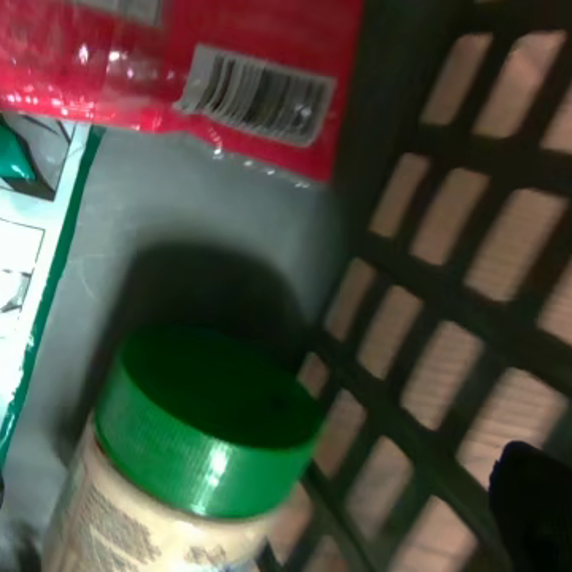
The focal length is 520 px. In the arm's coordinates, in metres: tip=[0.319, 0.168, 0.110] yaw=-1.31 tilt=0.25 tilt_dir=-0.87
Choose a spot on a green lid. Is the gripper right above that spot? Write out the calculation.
Green lid: at (208, 418)
Going straight down, the gripper lands at: (176, 282)
Error right in the picture ≈ 0.003 m
Error up in the picture ≈ -0.024 m
Picture right, in the arm's axes = (cos(yaw), sin(yaw)) = (cos(-1.31), sin(-1.31)) = (0.258, -0.966)
Picture up, in the arm's axes = (-sin(yaw), cos(yaw)) = (0.966, 0.258)
Move = error right × picture right + error up × picture up = 0.003 × (0.258, -0.966) + (-0.024) × (0.966, 0.258) = (-0.022, -0.009) m
Goal = tip + move = (0.319, 0.168) + (-0.022, -0.009) = (0.297, 0.159) m
Distance to move = √((-0.022)² + (-0.009)²) = 0.024 m
Lined up (within 0.02 m)? 0.024 ≥ 0.02, so no
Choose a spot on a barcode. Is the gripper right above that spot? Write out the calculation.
Barcode: at (255, 94)
Going straight down, the gripper lands at: (176, 282)
Error right in the picture ≈ 0.023 m
Error up in the picture ≈ 0.065 m
Picture right, in the arm's axes = (cos(yaw), sin(yaw)) = (cos(-1.31), sin(-1.31)) = (0.258, -0.966)
Picture up, in the arm's axes = (-sin(yaw), cos(yaw)) = (0.966, 0.258)
Move = error right × picture right + error up × picture up = 0.023 × (0.258, -0.966) + 0.065 × (0.966, 0.258) = (0.069, -0.005) m
Goal = tip + move = (0.319, 0.168) + (0.069, -0.005) = (0.388, 0.163) m
Distance to move = √(0.069² + (-0.005)²) = 0.069 m
Lined up (within 0.02 m)? 0.069 ≥ 0.02, so no
